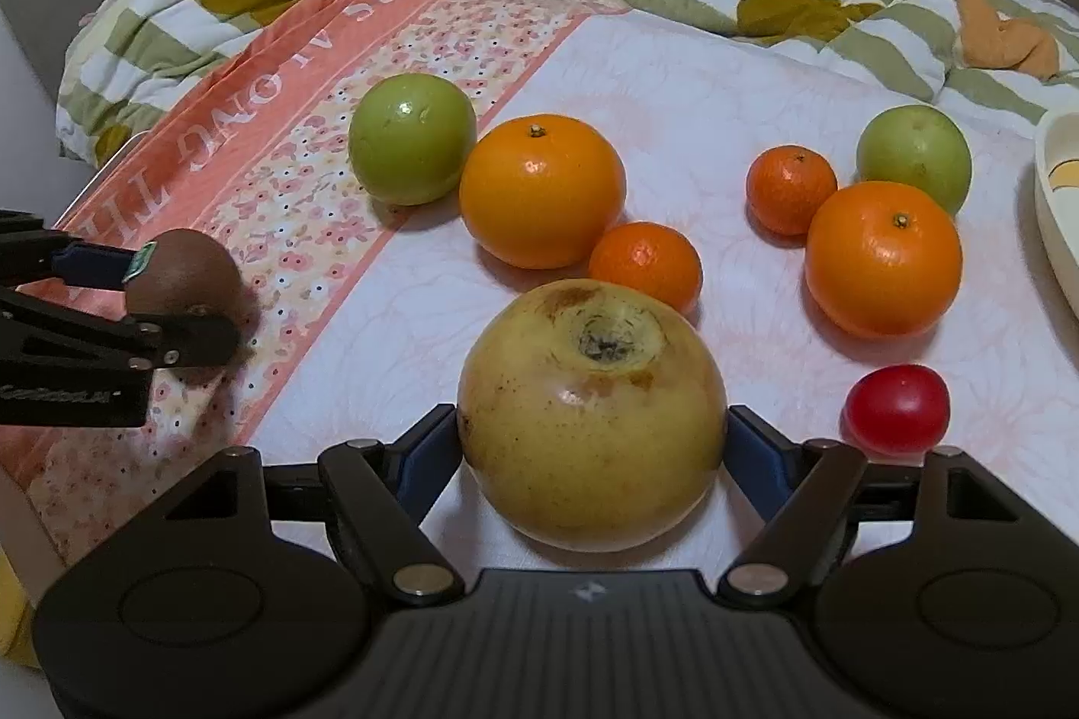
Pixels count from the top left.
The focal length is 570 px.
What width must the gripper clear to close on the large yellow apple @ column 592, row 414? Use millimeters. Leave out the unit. 59
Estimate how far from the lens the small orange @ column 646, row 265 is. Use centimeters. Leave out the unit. 17.5
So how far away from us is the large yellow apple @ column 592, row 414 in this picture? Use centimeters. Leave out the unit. 10.8
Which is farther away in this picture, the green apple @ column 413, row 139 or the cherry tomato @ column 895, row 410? green apple
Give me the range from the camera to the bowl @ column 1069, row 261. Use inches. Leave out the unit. 6.7
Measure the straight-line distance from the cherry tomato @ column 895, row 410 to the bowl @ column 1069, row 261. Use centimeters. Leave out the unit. 11.3
